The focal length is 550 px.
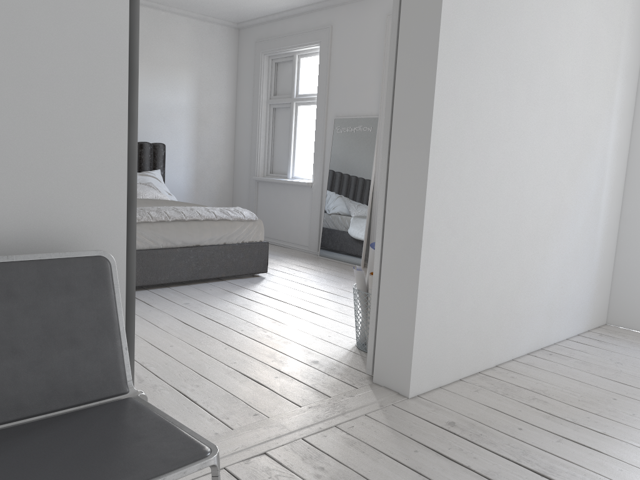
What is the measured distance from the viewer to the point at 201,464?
1072 millimetres

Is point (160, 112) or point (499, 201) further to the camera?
point (160, 112)

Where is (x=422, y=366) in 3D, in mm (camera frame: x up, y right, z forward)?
(-599, 479, 2582)

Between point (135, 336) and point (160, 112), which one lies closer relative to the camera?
point (135, 336)

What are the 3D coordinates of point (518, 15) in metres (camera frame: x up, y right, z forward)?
(1.09, 0.97, 2.71)

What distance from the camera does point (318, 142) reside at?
247 inches

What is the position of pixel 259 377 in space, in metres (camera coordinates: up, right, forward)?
(-0.68, -0.29, 2.68)

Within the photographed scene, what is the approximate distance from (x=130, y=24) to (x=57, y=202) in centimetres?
53

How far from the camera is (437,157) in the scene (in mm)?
2435

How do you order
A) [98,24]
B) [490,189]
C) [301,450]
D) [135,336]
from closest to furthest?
[98,24] → [301,450] → [490,189] → [135,336]

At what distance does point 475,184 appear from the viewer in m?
2.67

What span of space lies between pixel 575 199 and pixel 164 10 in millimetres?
5317

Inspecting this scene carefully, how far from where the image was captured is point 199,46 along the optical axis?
276 inches

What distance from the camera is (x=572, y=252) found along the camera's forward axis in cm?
351

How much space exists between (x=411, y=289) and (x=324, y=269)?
3.06 meters

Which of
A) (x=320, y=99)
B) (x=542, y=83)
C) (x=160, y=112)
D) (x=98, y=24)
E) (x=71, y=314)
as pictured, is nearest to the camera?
(x=71, y=314)

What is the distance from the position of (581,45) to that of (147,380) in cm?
298

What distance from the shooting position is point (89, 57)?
1.41 metres

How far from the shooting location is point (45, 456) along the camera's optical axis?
42.2 inches

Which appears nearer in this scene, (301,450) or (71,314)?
(71,314)

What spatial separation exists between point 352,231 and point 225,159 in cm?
254

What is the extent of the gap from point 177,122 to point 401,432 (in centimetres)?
564

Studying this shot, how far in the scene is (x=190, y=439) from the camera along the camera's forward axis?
1.15 m
